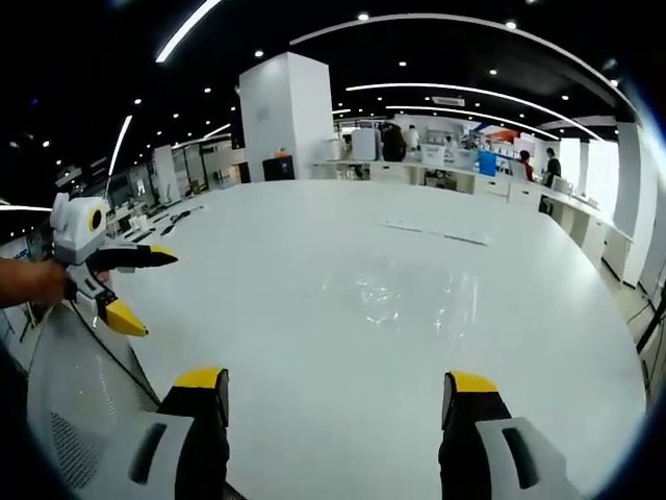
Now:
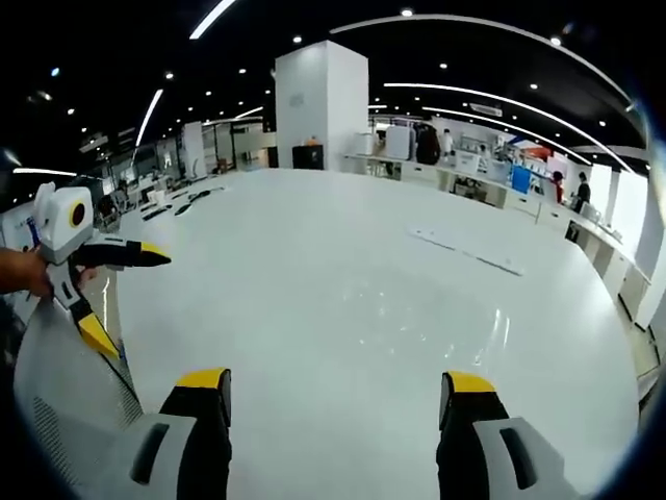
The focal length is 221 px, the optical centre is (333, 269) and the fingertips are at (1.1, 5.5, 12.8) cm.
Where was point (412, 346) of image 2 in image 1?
[395, 327]
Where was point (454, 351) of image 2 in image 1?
[436, 327]
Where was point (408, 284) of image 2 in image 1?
[384, 267]
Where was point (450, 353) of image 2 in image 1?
[432, 329]
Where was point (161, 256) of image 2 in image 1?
[170, 256]
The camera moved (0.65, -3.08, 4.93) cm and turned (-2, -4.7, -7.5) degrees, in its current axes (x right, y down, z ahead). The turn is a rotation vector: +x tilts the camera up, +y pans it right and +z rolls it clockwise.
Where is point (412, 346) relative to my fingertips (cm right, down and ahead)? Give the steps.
Match in image 1: (395, 327)
Lens distortion: too large to triangulate
Estimated depth ~ 24.0 cm
Right of the camera ~ 9.4 cm
Down from the camera ~ 9.2 cm
From the fingertips = (right, down, depth) - fingertips = (9.4, 9.2, 24.0) - (1.1, 5.5, 12.8) = (8.3, 3.7, 11.2) cm
Would closing now pinch that exact spot? no
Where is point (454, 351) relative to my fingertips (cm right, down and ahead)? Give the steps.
Match in image 1: (436, 327)
Lens distortion: too large to triangulate
Estimated depth ~ 22.7 cm
Right of the camera ~ 14.7 cm
Down from the camera ~ 10.1 cm
From the fingertips = (right, down, depth) - fingertips = (14.7, 10.1, 22.7) - (1.1, 5.5, 12.8) = (13.6, 4.6, 9.9) cm
Would closing now pinch that exact spot? no
